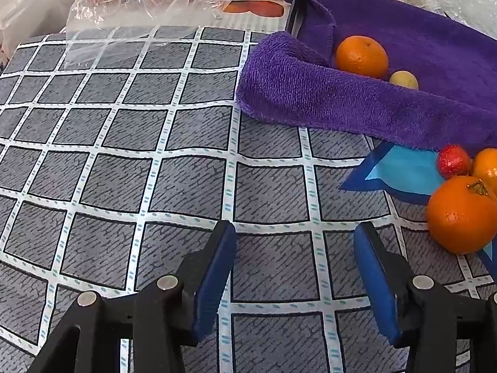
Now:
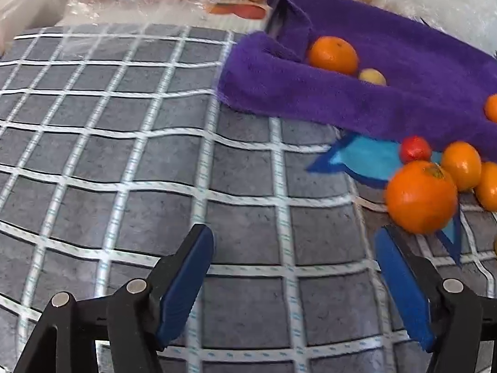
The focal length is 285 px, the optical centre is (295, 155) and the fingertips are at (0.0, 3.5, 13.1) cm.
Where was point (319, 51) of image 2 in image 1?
[347, 52]
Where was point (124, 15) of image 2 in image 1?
[131, 17]
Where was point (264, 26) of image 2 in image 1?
[284, 24]
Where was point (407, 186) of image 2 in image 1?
[449, 203]
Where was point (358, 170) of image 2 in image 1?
[395, 185]
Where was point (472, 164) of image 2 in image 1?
out of view
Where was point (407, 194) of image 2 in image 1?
[450, 212]
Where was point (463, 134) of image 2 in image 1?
out of view
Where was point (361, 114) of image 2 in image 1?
[394, 121]
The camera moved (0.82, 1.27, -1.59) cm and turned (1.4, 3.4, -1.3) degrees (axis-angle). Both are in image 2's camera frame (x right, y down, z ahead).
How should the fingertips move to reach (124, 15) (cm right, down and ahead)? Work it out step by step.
In image 1: (131, 17)
Lens distortion: too large to triangulate
Depth by eye ≈ 22.1 cm
Right of the camera ≈ -17.1 cm
Down from the camera ≈ -14.0 cm
Offset = (right, down, depth) - fingertips = (-17.1, -14.0, 22.1) - (0.0, 3.5, 13.1) = (-17.1, -17.5, 9.0) cm
Between the fingers? no
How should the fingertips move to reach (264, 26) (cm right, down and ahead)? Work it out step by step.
In image 1: (284, 24)
Lens distortion: too large to triangulate
Depth by eye ≈ 21.1 cm
Right of the camera ≈ -2.5 cm
Down from the camera ≈ -10.4 cm
Offset = (right, down, depth) - fingertips = (-2.5, -10.4, 21.1) - (0.0, 3.5, 13.1) = (-2.5, -13.9, 8.0) cm
Between the fingers? no
